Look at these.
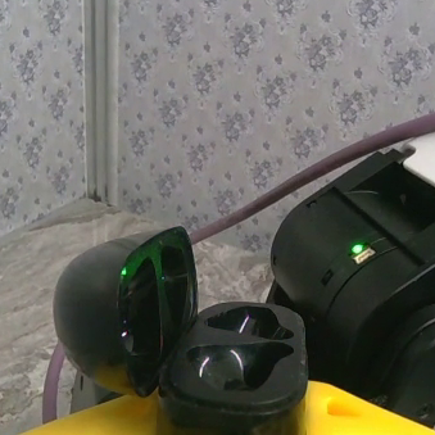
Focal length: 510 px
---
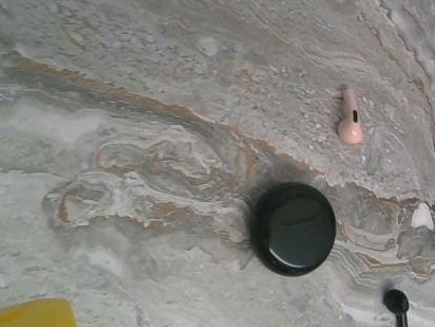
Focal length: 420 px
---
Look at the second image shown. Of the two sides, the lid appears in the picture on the right.
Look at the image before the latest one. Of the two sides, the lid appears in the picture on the left.
